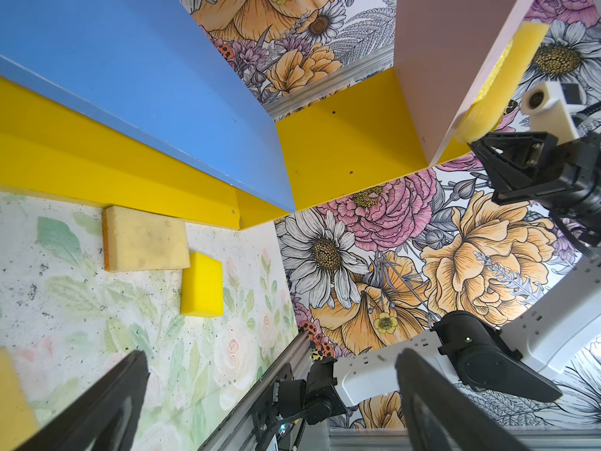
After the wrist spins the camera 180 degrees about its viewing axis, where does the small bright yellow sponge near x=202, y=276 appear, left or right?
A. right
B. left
A.
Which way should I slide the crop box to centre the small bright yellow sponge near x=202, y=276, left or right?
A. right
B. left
B.
